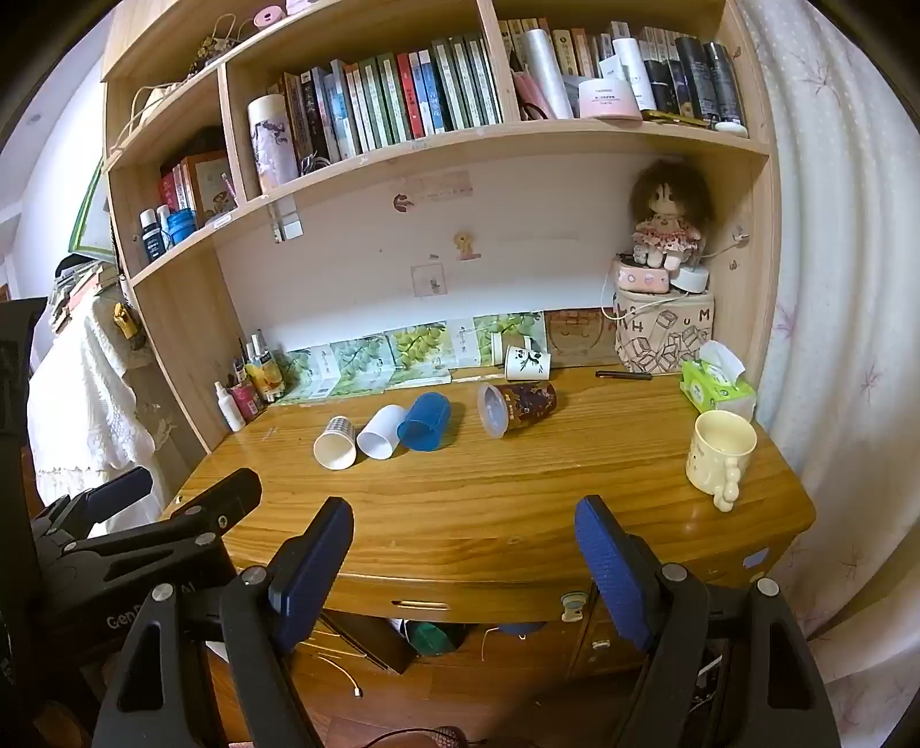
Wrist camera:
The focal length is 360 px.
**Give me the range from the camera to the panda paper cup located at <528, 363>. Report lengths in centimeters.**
From where the picture was taken, the panda paper cup located at <528, 363> is about 65.8 cm away.

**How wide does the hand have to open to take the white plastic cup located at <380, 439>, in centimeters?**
Measured across, the white plastic cup located at <380, 439> comes to 5.8 cm.

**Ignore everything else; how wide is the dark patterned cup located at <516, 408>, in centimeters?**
The dark patterned cup located at <516, 408> has a width of 7.1 cm.

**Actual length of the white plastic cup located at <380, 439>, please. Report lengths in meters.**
The physical length of the white plastic cup located at <380, 439> comes to roughly 0.098 m.

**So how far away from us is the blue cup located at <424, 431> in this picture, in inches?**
In this image, the depth of the blue cup located at <424, 431> is roughly 21.9 in.

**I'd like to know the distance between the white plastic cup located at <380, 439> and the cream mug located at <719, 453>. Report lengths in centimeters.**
The segment joining the white plastic cup located at <380, 439> and the cream mug located at <719, 453> has a length of 48.9 cm.

